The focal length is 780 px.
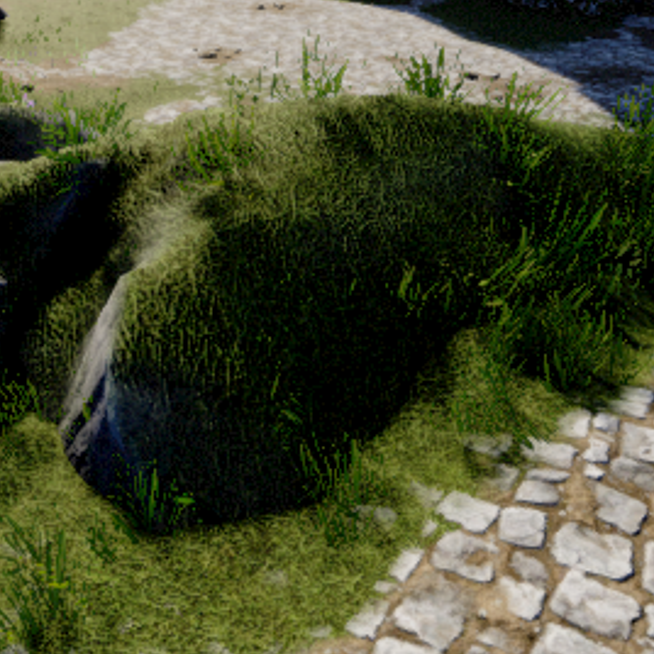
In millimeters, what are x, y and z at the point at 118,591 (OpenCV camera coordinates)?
(-1105, 1409, 4225)

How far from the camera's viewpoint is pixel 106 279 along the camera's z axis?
5.71 meters

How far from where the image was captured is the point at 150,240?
18.9 feet

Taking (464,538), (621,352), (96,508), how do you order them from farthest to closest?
(621,352) > (96,508) > (464,538)

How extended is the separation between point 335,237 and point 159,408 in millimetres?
1825

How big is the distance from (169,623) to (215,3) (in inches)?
969

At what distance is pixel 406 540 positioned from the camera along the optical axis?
4440mm

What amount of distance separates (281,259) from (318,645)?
2.58m

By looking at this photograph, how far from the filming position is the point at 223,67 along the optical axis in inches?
791

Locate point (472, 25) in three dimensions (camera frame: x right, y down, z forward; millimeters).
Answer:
(4743, -9791, 25047)

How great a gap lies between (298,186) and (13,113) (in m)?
4.28

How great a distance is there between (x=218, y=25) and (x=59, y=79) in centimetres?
632

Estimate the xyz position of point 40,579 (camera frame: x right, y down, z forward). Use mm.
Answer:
(-1474, 1302, 4108)

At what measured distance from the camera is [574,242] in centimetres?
662

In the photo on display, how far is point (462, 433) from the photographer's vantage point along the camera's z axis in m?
5.15

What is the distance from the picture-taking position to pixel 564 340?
5.73 m

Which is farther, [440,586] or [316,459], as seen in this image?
[316,459]

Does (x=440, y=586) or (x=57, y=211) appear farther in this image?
(x=57, y=211)

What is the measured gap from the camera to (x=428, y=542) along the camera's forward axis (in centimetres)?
438

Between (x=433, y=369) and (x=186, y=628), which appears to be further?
(x=433, y=369)

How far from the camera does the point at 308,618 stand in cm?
407

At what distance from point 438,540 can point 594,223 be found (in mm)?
3135

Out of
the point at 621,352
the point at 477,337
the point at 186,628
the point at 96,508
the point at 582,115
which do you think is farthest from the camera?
the point at 582,115
